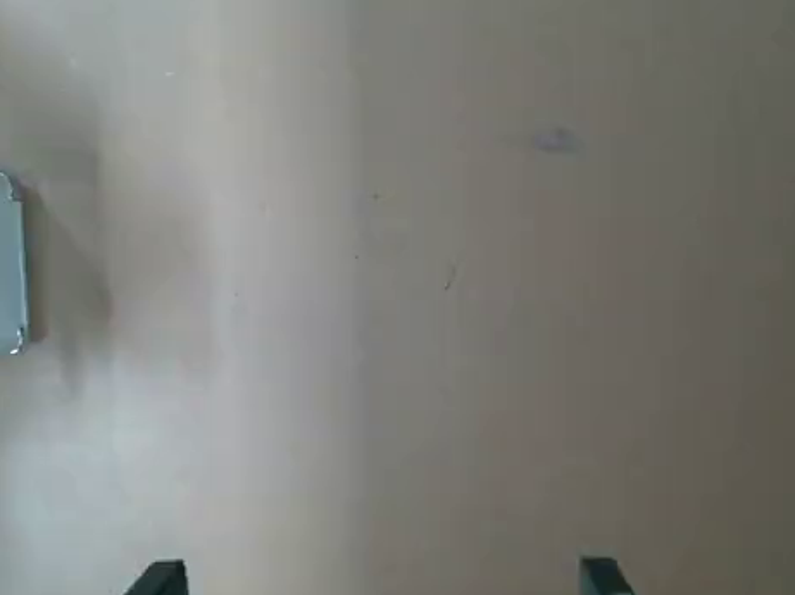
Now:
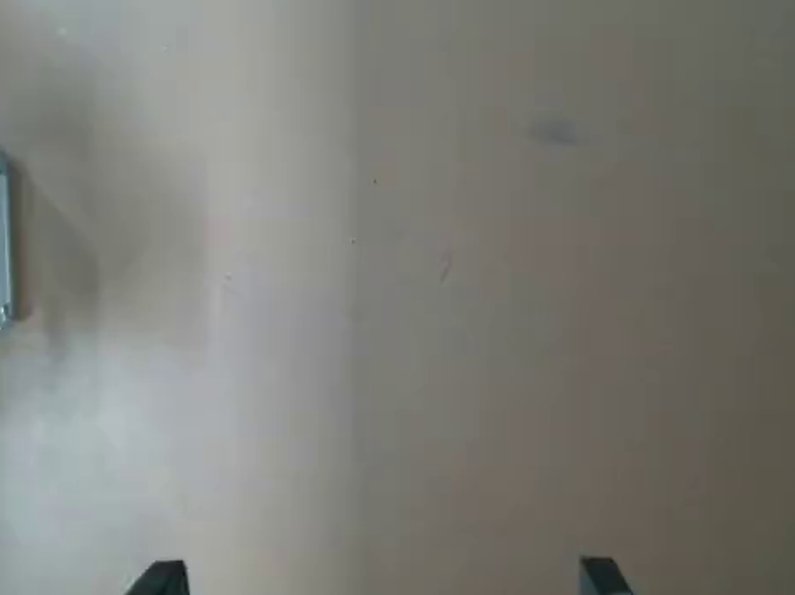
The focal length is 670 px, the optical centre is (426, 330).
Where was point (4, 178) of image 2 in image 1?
[18, 205]
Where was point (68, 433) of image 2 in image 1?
[83, 450]
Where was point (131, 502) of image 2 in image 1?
[146, 516]
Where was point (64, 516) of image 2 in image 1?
[81, 530]
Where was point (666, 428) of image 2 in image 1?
[669, 433]
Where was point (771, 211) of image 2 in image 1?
[768, 215]
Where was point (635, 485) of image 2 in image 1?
[640, 490]
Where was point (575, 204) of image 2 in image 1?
[572, 214]
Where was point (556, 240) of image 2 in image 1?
[554, 250]
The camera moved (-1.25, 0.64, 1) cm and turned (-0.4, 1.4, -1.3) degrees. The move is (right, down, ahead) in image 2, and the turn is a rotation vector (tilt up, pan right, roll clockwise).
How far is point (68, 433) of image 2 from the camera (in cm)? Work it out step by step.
Same point in image 1: (83, 450)
Lens distortion: small
With the camera's turn undone = (83, 450) rotated by (0.4, -1.4, 1.3) degrees = (60, 439)
Shift in x = 60 − 68 = -8 px, too small to triangulate
Estimated depth ≈ 61.8 cm
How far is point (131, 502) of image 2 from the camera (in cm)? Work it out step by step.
Same point in image 1: (146, 516)
Lens distortion: small
With the camera's turn undone = (146, 516) rotated by (0.4, -1.4, 1.3) degrees = (123, 506)
Shift in x = 123 − 131 = -8 px, too small to triangulate
Estimated depth ≈ 62.5 cm
